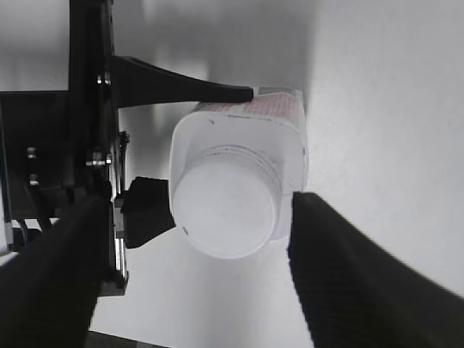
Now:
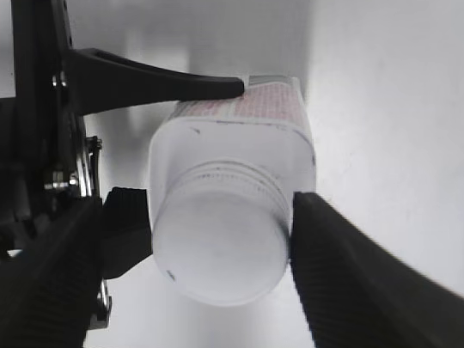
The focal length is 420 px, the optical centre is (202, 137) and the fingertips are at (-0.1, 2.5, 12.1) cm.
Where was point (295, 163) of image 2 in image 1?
[288, 152]
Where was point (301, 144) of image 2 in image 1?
[294, 137]
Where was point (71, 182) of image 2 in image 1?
[108, 161]
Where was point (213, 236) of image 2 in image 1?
[220, 199]
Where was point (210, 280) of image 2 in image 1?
[216, 235]
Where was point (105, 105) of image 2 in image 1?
[140, 97]
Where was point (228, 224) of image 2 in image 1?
[232, 190]
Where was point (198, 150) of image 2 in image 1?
[211, 136]
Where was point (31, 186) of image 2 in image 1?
[76, 161]
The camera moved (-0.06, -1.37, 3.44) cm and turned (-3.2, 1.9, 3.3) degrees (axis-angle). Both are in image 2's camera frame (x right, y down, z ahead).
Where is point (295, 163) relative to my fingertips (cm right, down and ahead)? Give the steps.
Same point in image 1: (288, 152)
Lens distortion: small
Without the rotation = (288, 152) rotated by (3.2, -1.9, -3.3) degrees = (274, 124)
Parallax in y = 124 - 163 = -39 px
Pixels from centre = 124 - 137 = -13 px
Depth = (focal length * move down - pixels from centre * move ahead) / parallax = (420 * (-1.37) - (-13) * 3.44) / (-39) = (-575.4 - (-44.72)) / (-39) = -530.68 / (-39) = 13.6 cm
Right of the camera = (x - centre x) * depth / focal length = (295 - 202) * 13.6 / 420 = 3.0 cm
Down from the camera = (y - centre y) * depth / focal length = (163 - 137) * 13.6 / 420 = 0.8 cm
Offset = (right, down, depth) - fingertips = (3.0, 0.8, 13.6) - (-0.1, 2.5, 12.1) = (3.1, -1.7, 1.5) cm
Between the fingers? no
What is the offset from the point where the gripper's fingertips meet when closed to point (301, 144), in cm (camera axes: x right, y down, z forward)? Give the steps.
Same point in image 1: (294, 137)
Lens distortion: small
Without the rotation = (294, 137) rotated by (3.2, -1.9, -3.3) degrees = (279, 109)
Parallax in y = 109 - 144 = -35 px
Pixels from centre = 109 - 137 = -28 px
Depth = (focal length * move down - pixels from centre * move ahead) / parallax = (420 * (-1.37) - (-28) * 3.44) / (-35) = (-575.4 - (-96.32)) / (-35) = -479.08 / (-35) = 13.7 cm
Right of the camera = (x - centre x) * depth / focal length = (301 - 202) * 13.7 / 420 = 3.2 cm
Down from the camera = (y - centre y) * depth / focal length = (144 - 137) * 13.7 / 420 = 0.2 cm
Offset = (right, down, depth) - fingertips = (3.2, 0.2, 13.7) - (-0.1, 2.5, 12.1) = (3.3, -2.3, 1.6) cm
Between the fingers? no
